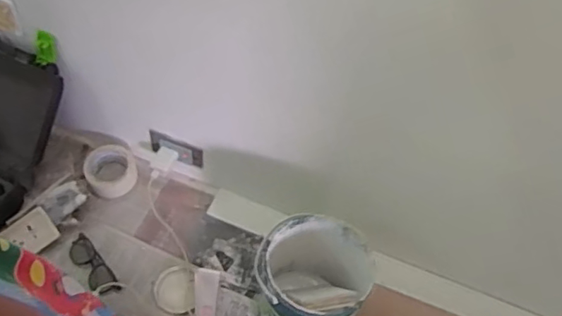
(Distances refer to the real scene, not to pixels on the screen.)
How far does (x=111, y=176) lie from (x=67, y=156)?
0.117 metres

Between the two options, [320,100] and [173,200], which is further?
[173,200]

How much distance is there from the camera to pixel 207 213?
113.6 cm

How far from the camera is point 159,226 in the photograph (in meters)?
1.108

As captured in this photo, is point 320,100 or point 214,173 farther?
point 214,173

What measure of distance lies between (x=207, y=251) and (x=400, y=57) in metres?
0.512

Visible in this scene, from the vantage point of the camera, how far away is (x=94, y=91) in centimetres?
112.8

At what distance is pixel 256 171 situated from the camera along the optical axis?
1.119 meters

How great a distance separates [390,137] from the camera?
0.952 metres

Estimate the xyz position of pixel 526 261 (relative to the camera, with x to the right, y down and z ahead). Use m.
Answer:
(0.418, 0.176, 0.950)

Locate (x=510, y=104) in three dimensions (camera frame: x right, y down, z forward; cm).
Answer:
(33.4, -7.9, 81.2)

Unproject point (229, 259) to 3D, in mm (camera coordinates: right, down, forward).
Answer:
(-98, 196, 1069)

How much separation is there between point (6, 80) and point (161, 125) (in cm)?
29.1

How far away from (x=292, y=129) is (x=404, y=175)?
0.221m

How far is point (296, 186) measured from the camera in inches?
43.45

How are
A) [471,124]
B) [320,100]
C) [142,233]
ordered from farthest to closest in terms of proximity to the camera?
[142,233] > [320,100] > [471,124]

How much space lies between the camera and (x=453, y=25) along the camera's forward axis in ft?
2.571

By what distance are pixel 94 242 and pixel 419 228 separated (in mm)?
622

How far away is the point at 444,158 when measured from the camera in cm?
92.5

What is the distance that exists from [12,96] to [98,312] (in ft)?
2.372

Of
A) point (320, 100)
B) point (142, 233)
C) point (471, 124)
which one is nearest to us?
point (471, 124)

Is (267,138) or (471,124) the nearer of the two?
(471,124)

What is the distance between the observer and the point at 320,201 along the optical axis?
109.2 cm
